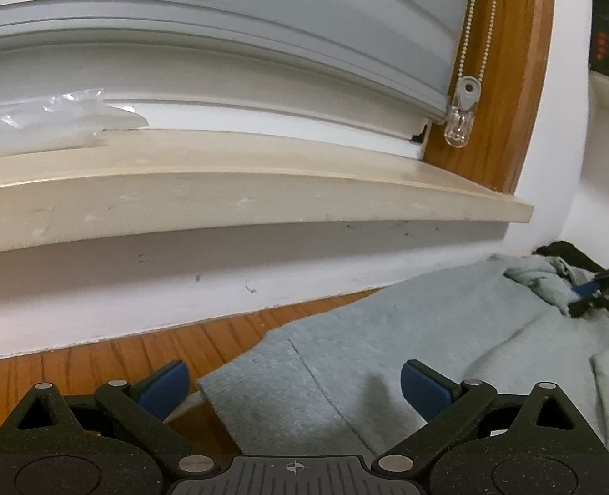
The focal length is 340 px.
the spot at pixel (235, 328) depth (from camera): 224 mm
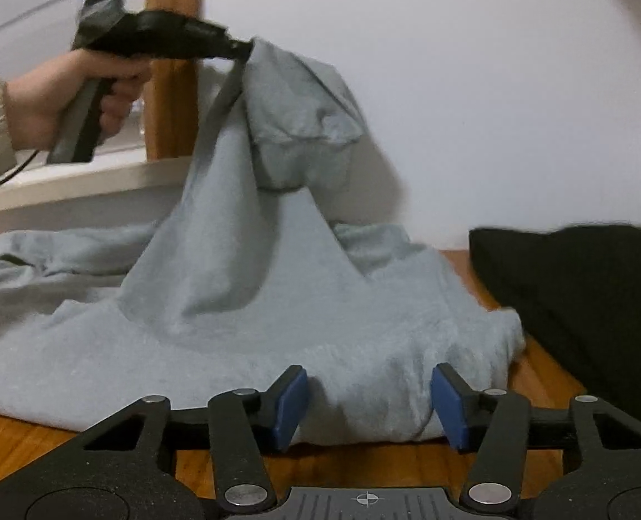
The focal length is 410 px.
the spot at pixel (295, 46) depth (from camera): 413 mm
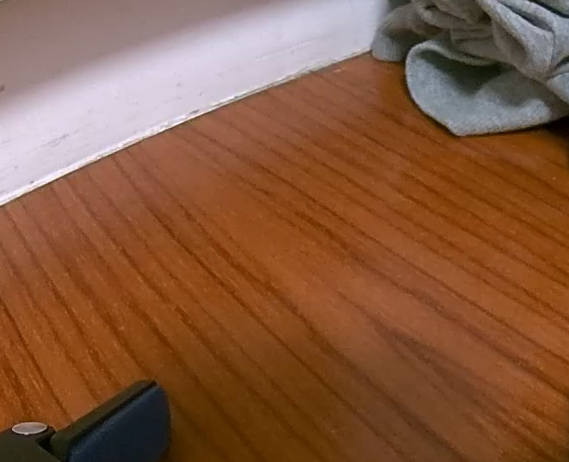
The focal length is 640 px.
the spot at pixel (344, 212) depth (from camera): 222 mm
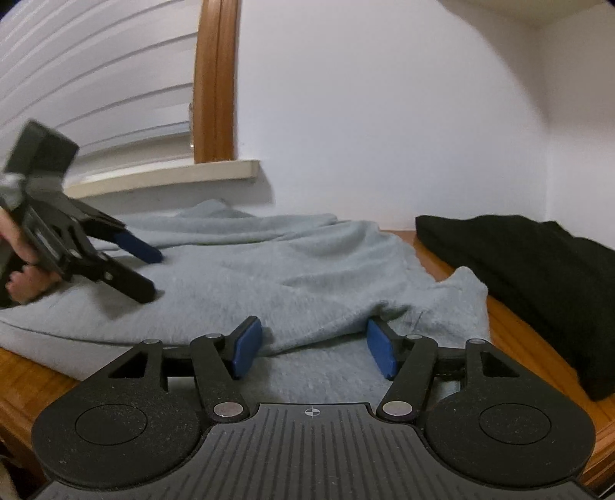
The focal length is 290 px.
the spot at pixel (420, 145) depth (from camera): 403 mm
